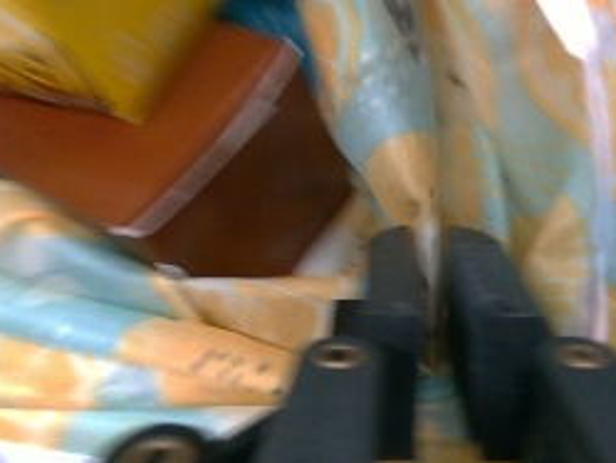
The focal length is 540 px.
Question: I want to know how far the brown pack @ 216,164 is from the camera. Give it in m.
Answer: 0.109

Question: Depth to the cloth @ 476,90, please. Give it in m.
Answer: 0.097

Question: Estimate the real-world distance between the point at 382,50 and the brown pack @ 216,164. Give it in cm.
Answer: 3.9

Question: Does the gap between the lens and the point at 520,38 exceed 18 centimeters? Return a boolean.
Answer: false

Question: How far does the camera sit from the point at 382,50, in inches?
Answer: 3.7

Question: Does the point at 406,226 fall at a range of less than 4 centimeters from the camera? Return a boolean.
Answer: false

